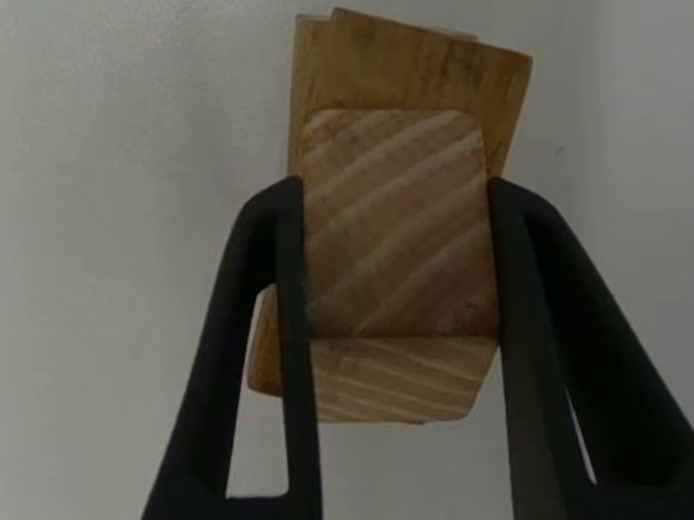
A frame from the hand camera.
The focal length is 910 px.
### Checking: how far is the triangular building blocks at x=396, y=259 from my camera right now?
11.7 centimeters

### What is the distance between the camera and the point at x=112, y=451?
19.1 centimeters

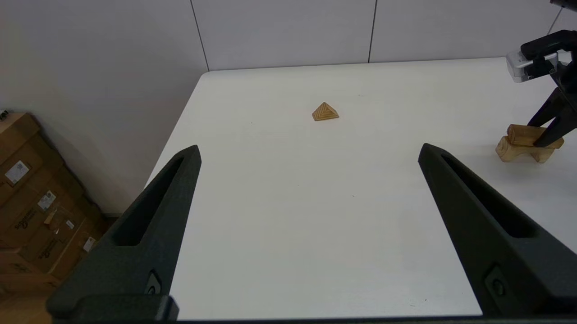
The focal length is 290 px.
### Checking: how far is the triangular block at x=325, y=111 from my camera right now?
55.1 centimeters

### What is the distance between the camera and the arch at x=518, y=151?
42.5 centimeters

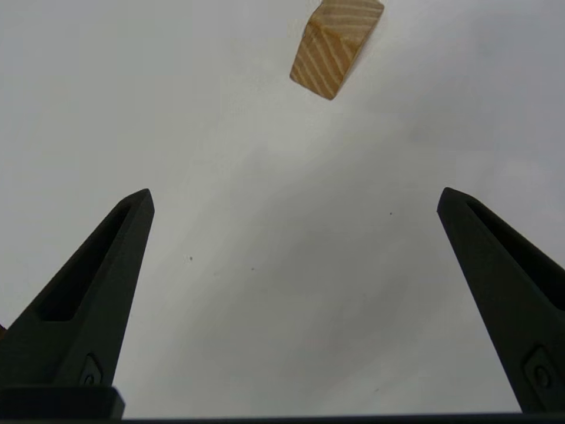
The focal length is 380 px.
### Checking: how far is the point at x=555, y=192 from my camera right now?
18.5 centimeters

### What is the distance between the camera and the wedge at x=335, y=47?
16.8 centimeters

